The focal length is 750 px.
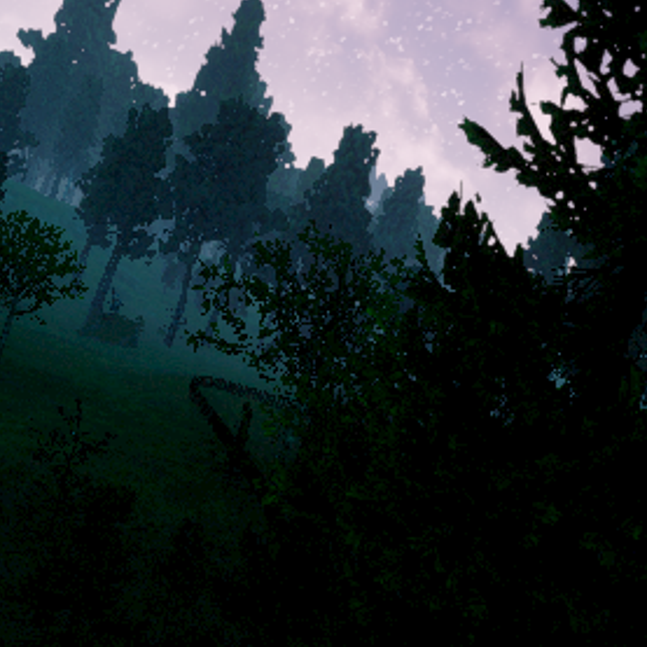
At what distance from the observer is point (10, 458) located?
38.7m

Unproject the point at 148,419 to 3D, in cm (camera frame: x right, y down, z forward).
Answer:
(-1250, 733, 5777)

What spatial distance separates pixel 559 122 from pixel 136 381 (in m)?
66.6

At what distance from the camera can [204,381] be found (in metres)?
77.4

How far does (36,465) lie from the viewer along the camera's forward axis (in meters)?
39.2

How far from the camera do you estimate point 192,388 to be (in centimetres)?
7211

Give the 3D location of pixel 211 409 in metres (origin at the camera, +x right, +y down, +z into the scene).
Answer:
(-9.24, 7.68, 66.34)

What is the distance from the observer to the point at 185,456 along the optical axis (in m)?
49.9

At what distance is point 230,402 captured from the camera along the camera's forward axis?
3070 inches

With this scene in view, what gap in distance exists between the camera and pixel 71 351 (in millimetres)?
81423

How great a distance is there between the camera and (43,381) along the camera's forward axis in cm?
5767

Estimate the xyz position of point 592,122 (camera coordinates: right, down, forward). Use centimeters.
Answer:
(402, -298, 1105)

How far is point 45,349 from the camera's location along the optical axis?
77440 millimetres
